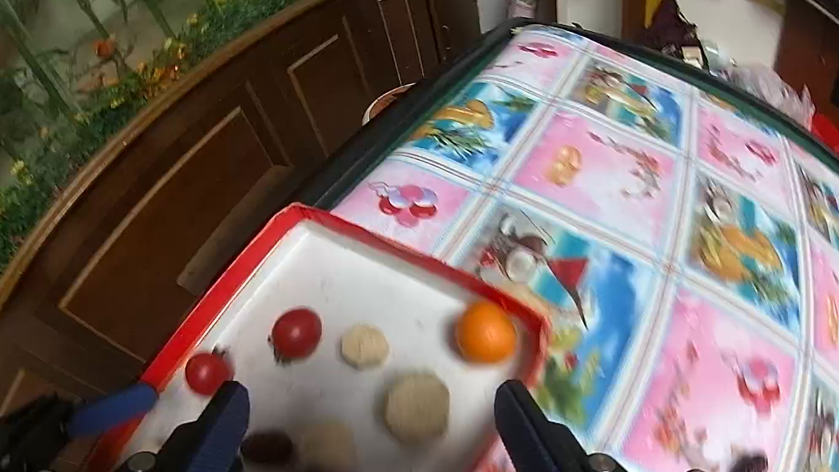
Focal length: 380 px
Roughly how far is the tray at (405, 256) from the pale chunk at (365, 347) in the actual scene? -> Taking depth into account, the tray at (405, 256) and the pale chunk at (365, 347) are 2.4 in apart.
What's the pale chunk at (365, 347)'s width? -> The span of the pale chunk at (365, 347) from edge to edge is 1.1 in.
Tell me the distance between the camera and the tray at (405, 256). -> From the viewpoint of this photo, the tray at (405, 256) is 9.0 in away.
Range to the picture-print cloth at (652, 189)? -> The z-distance from the camera to the picture-print cloth at (652, 189) is 9.3 in.
